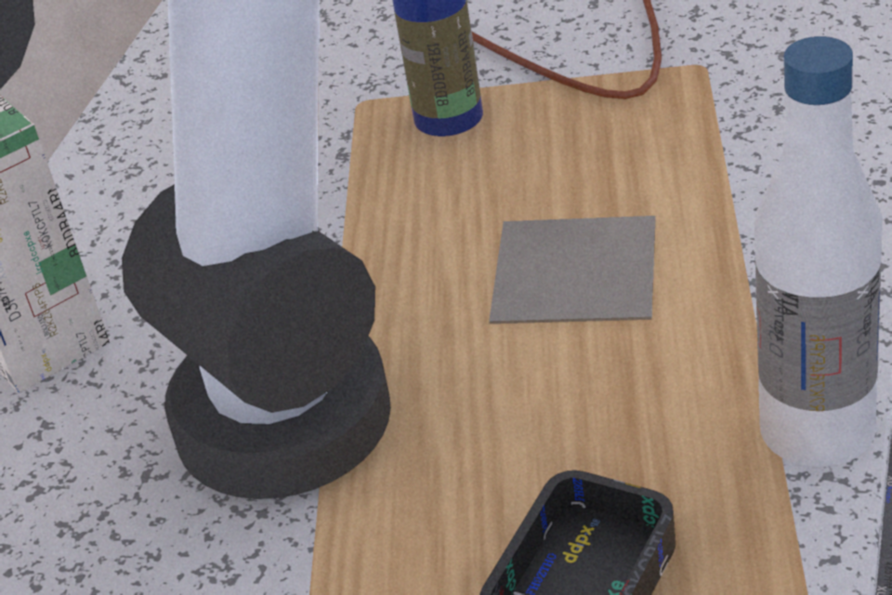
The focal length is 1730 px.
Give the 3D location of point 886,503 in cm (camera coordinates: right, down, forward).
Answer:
(49.4, 23.0, 193.4)

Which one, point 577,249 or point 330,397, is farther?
point 577,249

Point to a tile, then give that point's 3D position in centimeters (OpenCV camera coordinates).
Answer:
(574,271), at (7.7, -1.6, 103.5)

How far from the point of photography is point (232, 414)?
3.031 ft

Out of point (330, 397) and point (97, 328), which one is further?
point (97, 328)

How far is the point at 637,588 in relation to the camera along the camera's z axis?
2.688ft

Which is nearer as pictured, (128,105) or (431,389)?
(431,389)

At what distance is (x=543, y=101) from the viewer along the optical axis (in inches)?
46.53

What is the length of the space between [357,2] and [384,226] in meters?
0.288

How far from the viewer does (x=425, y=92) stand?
1146 mm

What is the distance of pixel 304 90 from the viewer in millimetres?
829

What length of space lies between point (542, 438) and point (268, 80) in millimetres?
255

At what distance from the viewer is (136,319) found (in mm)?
1061

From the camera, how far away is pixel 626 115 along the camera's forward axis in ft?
3.791

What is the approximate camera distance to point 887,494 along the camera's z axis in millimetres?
1945

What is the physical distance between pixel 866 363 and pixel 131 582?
390mm

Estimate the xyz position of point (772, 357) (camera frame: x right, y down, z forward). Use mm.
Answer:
(162, 30, 859)

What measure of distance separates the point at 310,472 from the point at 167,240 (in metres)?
0.144
